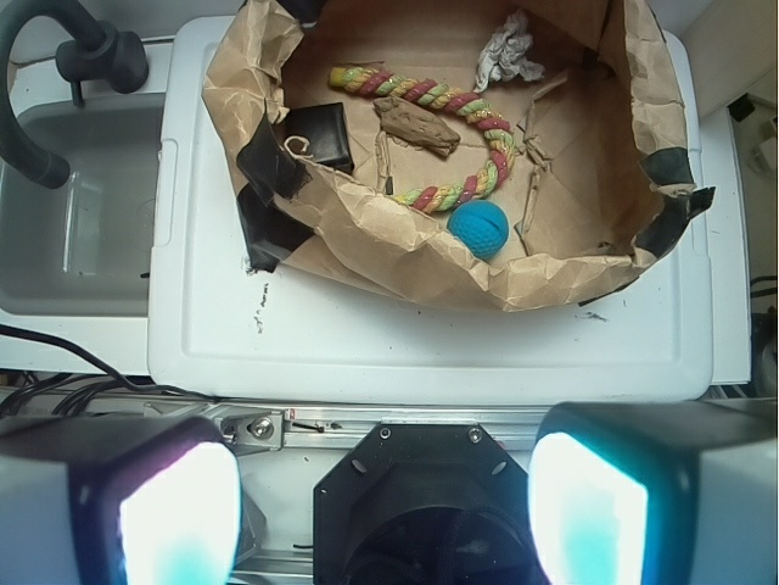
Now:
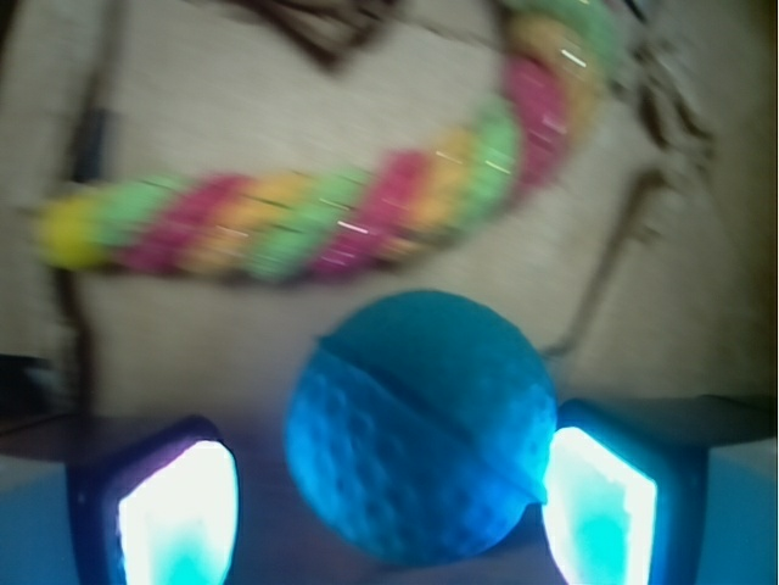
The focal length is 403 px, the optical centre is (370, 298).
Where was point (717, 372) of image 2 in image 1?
[569, 222]
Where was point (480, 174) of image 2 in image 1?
[489, 178]
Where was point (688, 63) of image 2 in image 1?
[540, 141]
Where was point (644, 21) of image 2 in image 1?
[525, 132]
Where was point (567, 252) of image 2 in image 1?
[516, 196]
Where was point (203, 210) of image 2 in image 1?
[429, 193]
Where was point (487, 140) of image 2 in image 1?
[490, 170]
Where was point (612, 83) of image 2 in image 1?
[519, 152]
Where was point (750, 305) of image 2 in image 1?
[575, 202]
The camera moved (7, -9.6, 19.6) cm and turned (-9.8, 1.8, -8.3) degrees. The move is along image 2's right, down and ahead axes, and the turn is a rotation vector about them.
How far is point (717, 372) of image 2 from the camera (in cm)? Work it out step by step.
Same point in image 1: (569, 222)
Lens distortion: too large to triangulate
Estimated depth ≈ 7.8 cm
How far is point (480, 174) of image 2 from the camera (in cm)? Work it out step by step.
Same point in image 1: (489, 178)
Lens distortion: small
Without the rotation = (489, 178) rotated by (9.8, -1.8, 8.3) degrees = (505, 119)
Shift in y = 119 - 174 = -55 px
Pixels from centre = 119 - 298 = -179 px
Depth = (focal length · move down - pixels from centre · move ahead) / shift = (403 · (-9.6) - (-179) · 19.6) / (-55) = (-3868.8 - (-3508.4)) / (-55) = -360.4 / (-55) = 6.6 cm
